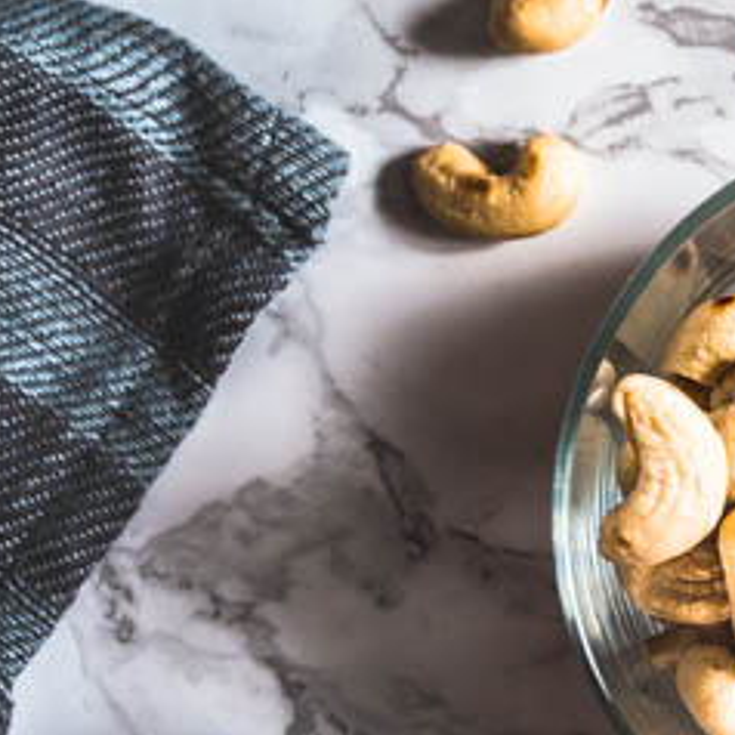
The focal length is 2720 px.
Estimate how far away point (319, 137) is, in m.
0.418
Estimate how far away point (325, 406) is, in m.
0.431
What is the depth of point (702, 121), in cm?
43.1
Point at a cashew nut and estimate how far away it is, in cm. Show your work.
Location: (665, 474)
Opposite edges: (662, 560), (668, 381)
Size in pixels = √((668 - 662)² + (560 - 381)²) = 179 px
Actual size ≈ 2.5 cm
Depth = focal length × actual size / size in pixels = 2720 × 2.5 / 179 = 38.0 cm
